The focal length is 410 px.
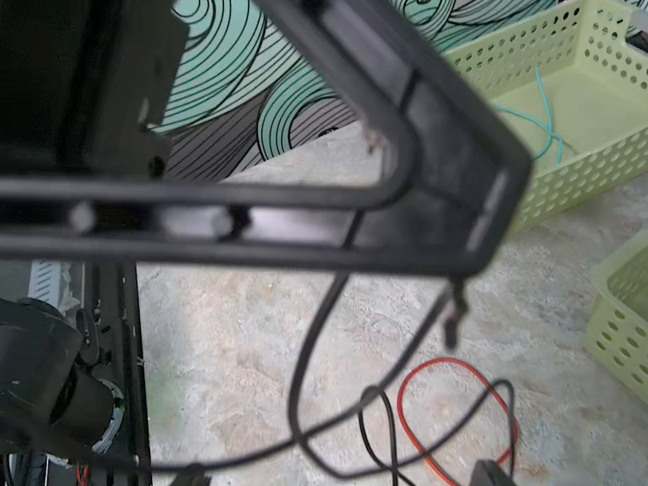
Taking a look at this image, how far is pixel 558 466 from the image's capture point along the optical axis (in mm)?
288

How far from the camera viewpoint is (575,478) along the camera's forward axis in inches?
11.08

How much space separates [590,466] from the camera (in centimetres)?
28.4

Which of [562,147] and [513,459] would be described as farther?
[562,147]

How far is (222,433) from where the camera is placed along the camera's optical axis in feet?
1.152

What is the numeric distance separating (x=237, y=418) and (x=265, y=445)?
0.036 metres

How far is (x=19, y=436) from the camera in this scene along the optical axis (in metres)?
0.278

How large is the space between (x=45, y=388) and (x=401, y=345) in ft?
0.904

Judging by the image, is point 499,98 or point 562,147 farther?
point 499,98

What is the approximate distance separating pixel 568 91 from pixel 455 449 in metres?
0.458

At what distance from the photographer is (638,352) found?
0.270 metres

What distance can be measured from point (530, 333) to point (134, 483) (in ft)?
1.168

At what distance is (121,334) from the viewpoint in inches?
16.76

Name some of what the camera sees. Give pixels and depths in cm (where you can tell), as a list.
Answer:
- black cable [297, 380]
- counter [244, 348]: 39.9 cm

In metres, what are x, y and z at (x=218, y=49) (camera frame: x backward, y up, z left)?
(-0.487, 0.211, 0.123)

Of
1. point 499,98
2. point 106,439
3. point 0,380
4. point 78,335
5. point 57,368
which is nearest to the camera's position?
point 0,380

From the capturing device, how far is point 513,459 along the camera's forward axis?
295 mm

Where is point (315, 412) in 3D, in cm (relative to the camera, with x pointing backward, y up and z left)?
(-34.6, -13.6, 0.6)
